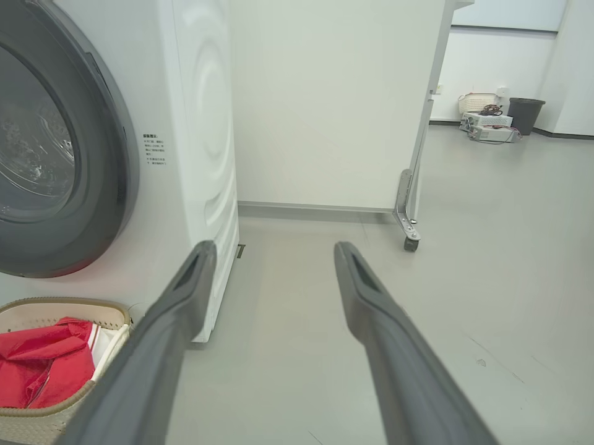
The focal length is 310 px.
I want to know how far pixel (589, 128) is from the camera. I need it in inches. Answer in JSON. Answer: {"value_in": 105.3}
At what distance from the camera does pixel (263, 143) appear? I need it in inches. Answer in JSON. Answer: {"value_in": 41.5}
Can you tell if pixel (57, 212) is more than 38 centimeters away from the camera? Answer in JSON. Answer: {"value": true}
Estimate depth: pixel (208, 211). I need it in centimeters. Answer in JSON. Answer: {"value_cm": 60.4}
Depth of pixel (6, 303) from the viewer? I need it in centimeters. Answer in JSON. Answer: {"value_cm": 51.4}
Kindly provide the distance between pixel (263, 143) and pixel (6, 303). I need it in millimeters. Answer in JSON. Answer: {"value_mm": 821}
